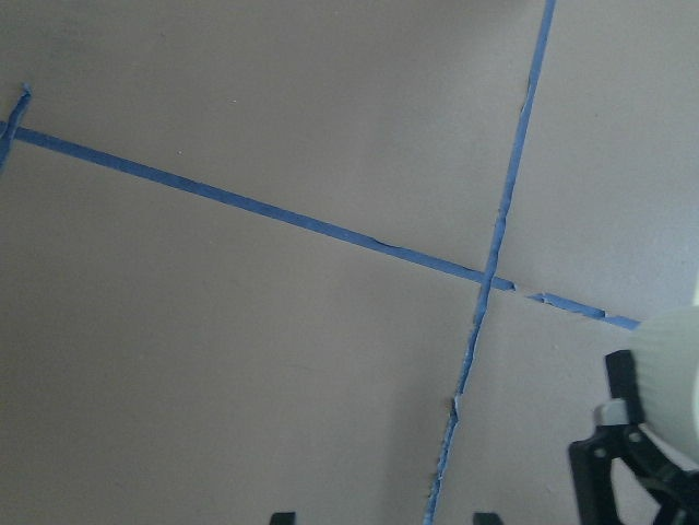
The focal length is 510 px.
<question>Along the viewing direction, how far away is pixel (x=12, y=445)? (in centimetres) No need to be exact. Reply in plain English.</question>
<answer>The depth of pixel (x=12, y=445) is 36 cm.</answer>
<question>Along the viewing direction, how far away is pixel (x=117, y=322)? (in centimetres) No need to be exact. Reply in plain English.</question>
<answer>The depth of pixel (x=117, y=322) is 38 cm.</answer>
<question>Along the viewing direction, how far away is pixel (x=505, y=210)? (in centimetres) No need to be exact. Reply in plain English.</question>
<answer>The depth of pixel (x=505, y=210) is 46 cm.</answer>
<question>Along the viewing direction, how far away is pixel (x=156, y=141)? (in centimetres) No need to be exact. Reply in plain English.</question>
<answer>The depth of pixel (x=156, y=141) is 40 cm.</answer>
<question>Along the viewing direction, how far away is pixel (x=626, y=103)? (in centimetres) No need to be exact. Reply in plain English.</question>
<answer>The depth of pixel (x=626, y=103) is 50 cm.</answer>
